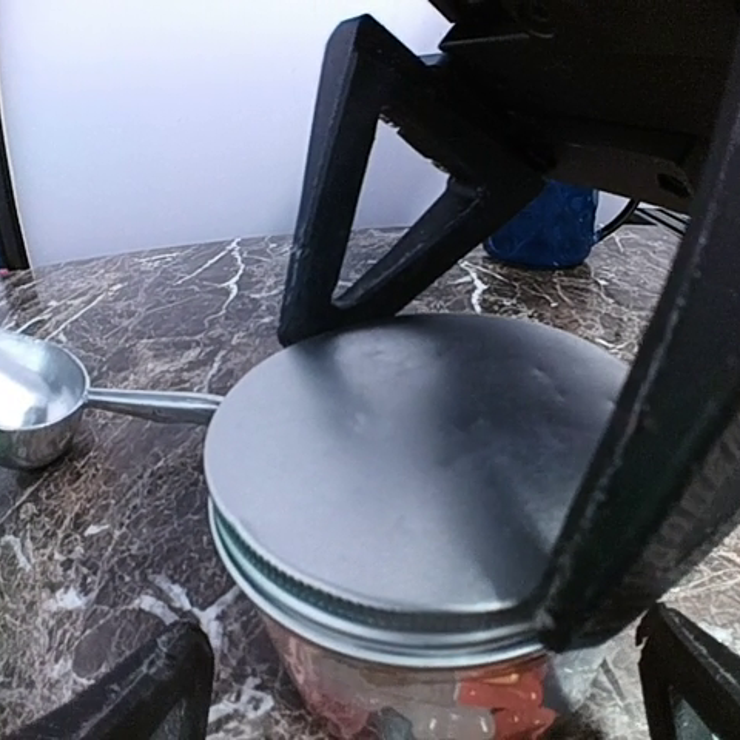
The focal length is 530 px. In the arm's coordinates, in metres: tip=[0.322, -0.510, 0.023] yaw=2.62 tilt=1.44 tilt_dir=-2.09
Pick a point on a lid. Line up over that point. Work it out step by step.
Lid: pixel (393, 466)
Spot straight below the gripper: (427, 652)
Offset right in the picture: about -0.005 m
Offset up in the picture: about 0.010 m
Picture right, in the arm's axes = (cos(yaw), sin(yaw)) = (cos(2.62), sin(2.62)) = (-0.867, 0.498)
Picture up, in the arm's axes = (-sin(yaw), cos(yaw)) = (-0.498, -0.867)
Move = offset right * picture right + offset up * picture up = -0.005 * (-0.867, 0.498) + 0.010 * (-0.498, -0.867) = (-0.001, -0.011) m
Target = tip + move = (0.322, -0.510) + (-0.001, -0.011) = (0.321, -0.521) m
Distance to move = sqrt((-0.001)^2 + (-0.011)^2) = 0.011 m
Lined up already (within 0.02 m)? 0.011 < 0.02, so yes
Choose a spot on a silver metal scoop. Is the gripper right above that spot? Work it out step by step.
Silver metal scoop: pixel (14, 393)
Spot straight below the gripper: (427, 652)
Offset right in the picture: about -0.171 m
Offset up in the picture: about 0.097 m
Picture right, in the arm's axes = (cos(yaw), sin(yaw)) = (cos(2.62), sin(2.62)) = (-0.867, 0.498)
Picture up, in the arm's axes = (-sin(yaw), cos(yaw)) = (-0.498, -0.867)
Move = offset right * picture right + offset up * picture up = -0.171 * (-0.867, 0.498) + 0.097 * (-0.498, -0.867) = (0.100, -0.169) m
Target = tip + move = (0.322, -0.510) + (0.100, -0.169) = (0.422, -0.679) m
Distance to move = sqrt(0.100^2 + (-0.169)^2) = 0.196 m
Lined up (within 0.02 m)? 0.196 >= 0.02, so no
